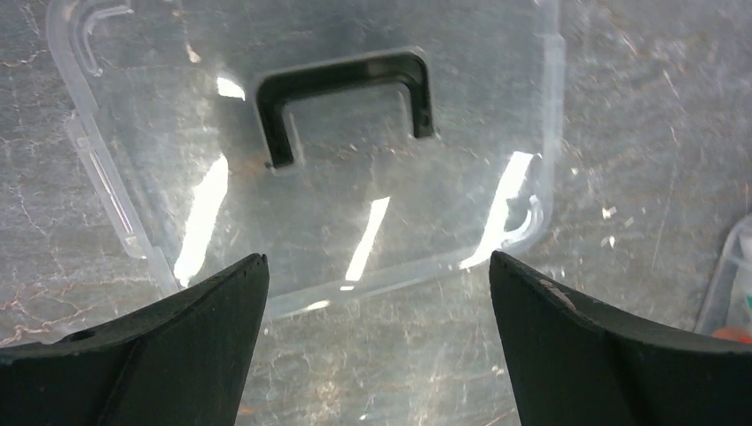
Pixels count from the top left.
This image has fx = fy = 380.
Distance from the fingertips to the lid at (319, 133): 3.3 inches.
